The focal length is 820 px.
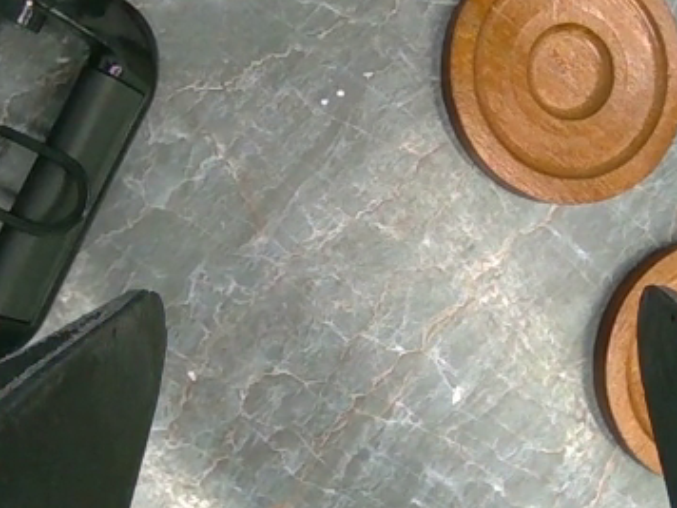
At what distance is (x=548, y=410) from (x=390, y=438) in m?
0.071

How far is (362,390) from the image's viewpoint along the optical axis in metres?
0.333

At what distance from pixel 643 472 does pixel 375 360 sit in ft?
0.448

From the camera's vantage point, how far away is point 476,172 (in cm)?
33.6

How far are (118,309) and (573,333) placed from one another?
0.848ft

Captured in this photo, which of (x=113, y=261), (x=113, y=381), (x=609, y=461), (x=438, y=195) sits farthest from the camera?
(x=609, y=461)

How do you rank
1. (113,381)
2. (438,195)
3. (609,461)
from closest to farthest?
(113,381) → (438,195) → (609,461)

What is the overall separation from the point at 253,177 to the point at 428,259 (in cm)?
7.8

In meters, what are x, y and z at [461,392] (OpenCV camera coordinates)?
(0.051, 0.057, 0.342)

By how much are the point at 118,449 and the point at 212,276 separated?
0.623ft

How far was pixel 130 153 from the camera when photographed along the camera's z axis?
0.308 metres

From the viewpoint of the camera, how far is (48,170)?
0.282 metres

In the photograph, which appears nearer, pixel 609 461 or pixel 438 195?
pixel 438 195

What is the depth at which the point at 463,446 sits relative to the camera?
34.4 centimetres

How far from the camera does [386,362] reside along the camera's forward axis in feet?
1.098

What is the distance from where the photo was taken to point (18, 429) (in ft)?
0.316

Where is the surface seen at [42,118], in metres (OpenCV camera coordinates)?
(-0.105, -0.049, 0.301)

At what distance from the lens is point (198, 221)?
31.5 centimetres

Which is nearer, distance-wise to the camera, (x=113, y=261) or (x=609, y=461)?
(x=113, y=261)

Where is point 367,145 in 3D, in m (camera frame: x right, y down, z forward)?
(0.012, -0.043, 0.326)

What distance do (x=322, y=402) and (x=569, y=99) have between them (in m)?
0.161

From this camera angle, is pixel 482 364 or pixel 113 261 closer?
pixel 113 261

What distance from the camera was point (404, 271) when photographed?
333mm
